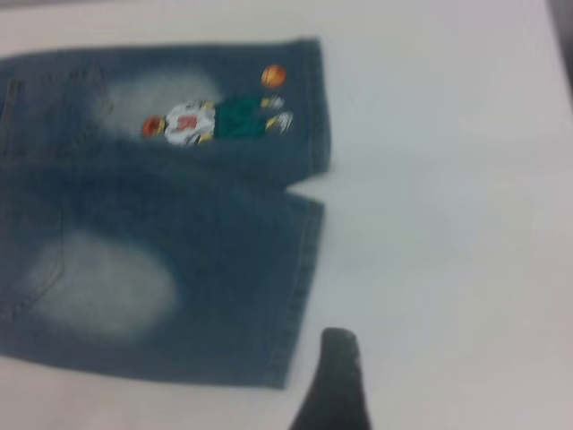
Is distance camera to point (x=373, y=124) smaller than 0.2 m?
No.
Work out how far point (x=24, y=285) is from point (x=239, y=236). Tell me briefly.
Going straight from point (x=24, y=285) to point (x=239, y=236) covers 0.22 m.
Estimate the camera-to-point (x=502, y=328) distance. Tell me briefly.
Looking through the camera, point (x=502, y=328) is about 0.46 m away.
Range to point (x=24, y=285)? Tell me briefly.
Looking through the camera, point (x=24, y=285) is about 0.55 m away.
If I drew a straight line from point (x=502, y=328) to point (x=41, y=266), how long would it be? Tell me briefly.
The segment joining point (x=502, y=328) and point (x=41, y=266) has a length of 0.44 m.
